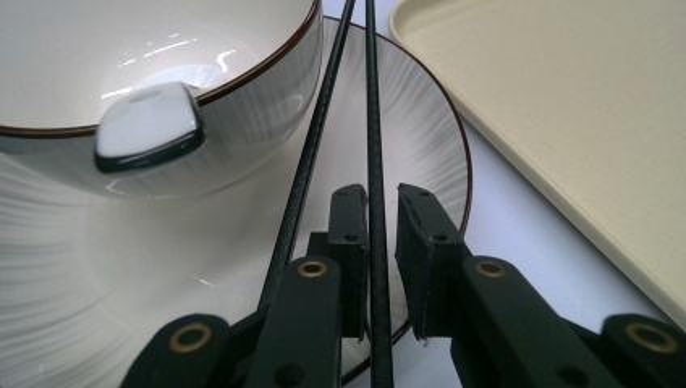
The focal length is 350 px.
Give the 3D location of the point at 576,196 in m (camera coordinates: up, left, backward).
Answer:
(-0.001, -0.098, -0.146)

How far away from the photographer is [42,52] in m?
0.128

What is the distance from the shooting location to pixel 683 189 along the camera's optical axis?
0.146 metres

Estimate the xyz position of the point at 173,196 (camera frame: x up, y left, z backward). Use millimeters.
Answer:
(-1, 54, -113)

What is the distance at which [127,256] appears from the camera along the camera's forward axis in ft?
0.447

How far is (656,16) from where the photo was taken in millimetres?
208

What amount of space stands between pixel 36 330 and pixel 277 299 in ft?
0.336

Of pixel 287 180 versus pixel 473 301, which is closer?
pixel 473 301

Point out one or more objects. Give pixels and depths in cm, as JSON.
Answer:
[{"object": "spoon", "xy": [146, 126], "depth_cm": 5.9}]

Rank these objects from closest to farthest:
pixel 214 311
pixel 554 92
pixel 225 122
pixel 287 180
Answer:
pixel 225 122
pixel 214 311
pixel 287 180
pixel 554 92

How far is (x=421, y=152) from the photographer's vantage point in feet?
0.479

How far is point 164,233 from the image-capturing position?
0.462 feet

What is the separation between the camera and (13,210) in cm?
13.3

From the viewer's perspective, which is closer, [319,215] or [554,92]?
[319,215]

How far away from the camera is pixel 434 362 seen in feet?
0.385

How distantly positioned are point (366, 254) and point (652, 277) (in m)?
0.113

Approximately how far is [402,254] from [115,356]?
99 millimetres
